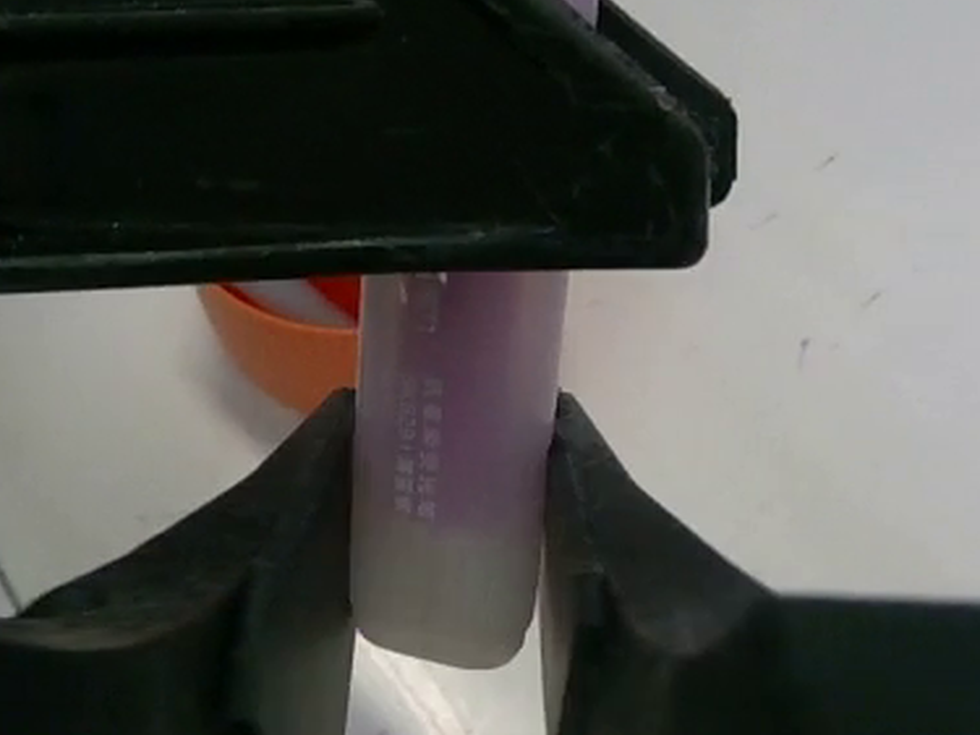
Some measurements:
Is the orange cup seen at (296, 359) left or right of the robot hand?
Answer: left
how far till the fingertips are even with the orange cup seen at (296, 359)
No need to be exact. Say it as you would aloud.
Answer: fourteen centimetres
